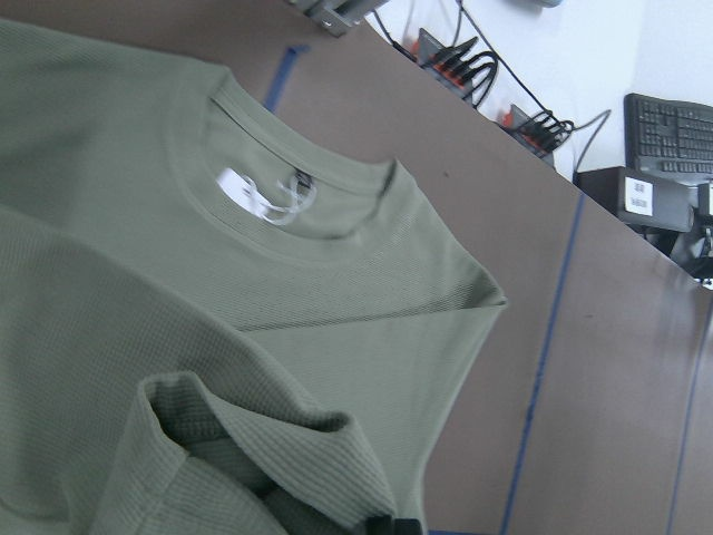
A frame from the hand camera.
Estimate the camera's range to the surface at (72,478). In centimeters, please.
Estimated at 20.6 cm.
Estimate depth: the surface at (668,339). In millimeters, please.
Approximately 766 mm.
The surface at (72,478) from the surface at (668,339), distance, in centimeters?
Somewhere around 80.4 cm.
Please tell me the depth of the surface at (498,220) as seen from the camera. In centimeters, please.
Close to 46.7 cm.
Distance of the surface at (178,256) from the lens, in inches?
10.2 in.
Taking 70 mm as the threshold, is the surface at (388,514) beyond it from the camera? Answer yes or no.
Yes.
